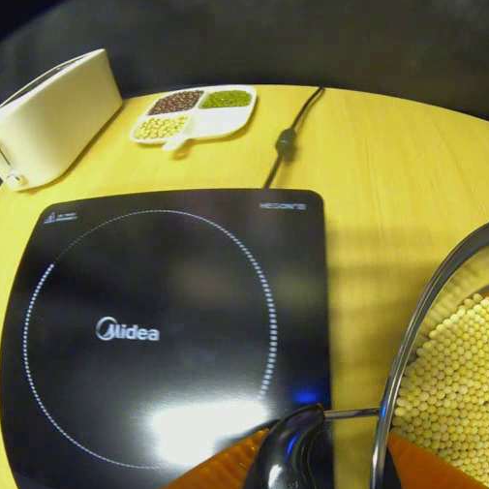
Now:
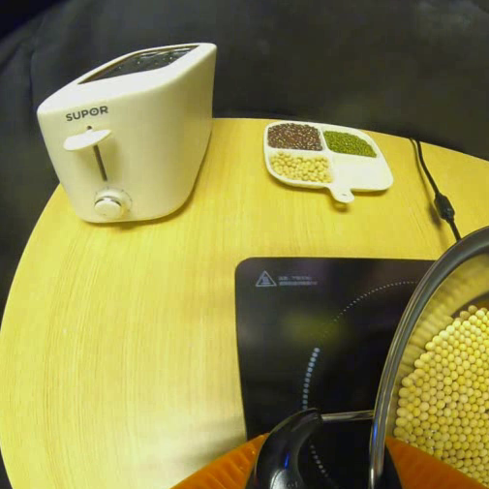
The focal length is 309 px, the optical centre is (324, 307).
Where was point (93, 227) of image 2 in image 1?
[17, 193]
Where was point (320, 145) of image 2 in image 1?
[192, 105]
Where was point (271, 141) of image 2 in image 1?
[151, 111]
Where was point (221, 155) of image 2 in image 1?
[114, 127]
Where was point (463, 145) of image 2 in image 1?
[387, 87]
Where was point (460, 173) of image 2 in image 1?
[367, 113]
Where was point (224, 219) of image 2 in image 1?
[85, 179]
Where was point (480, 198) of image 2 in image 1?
[381, 136]
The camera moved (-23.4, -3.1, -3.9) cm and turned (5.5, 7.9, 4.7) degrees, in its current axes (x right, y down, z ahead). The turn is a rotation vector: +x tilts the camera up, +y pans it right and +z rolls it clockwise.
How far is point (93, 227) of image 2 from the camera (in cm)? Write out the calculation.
In image 1: (17, 193)
Lens distortion: too large to triangulate
Depth ≈ 22.1 cm
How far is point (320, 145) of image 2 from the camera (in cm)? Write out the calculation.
In image 1: (192, 105)
Lens distortion: too large to triangulate
Depth ≈ 33.9 cm
